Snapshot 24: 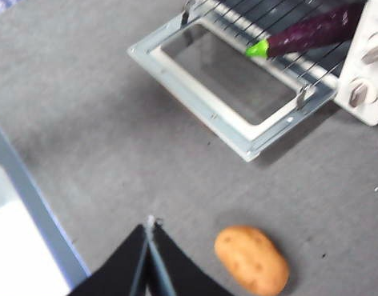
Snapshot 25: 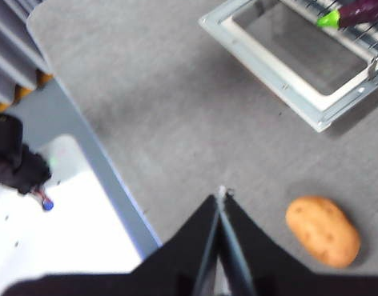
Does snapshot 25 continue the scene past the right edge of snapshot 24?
no
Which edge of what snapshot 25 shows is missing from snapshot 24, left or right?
left
